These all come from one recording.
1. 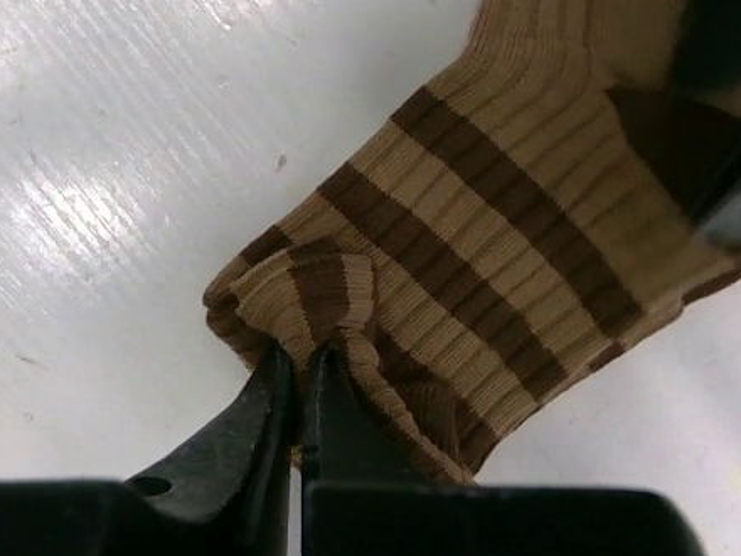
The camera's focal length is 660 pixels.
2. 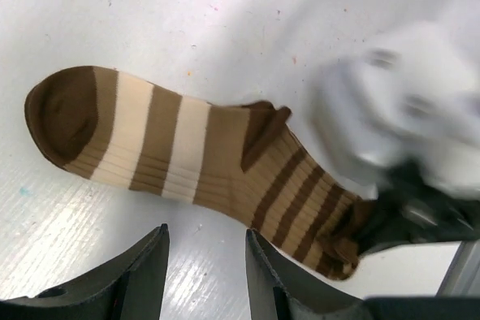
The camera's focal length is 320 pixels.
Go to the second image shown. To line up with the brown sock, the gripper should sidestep left.
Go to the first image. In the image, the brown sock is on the right.
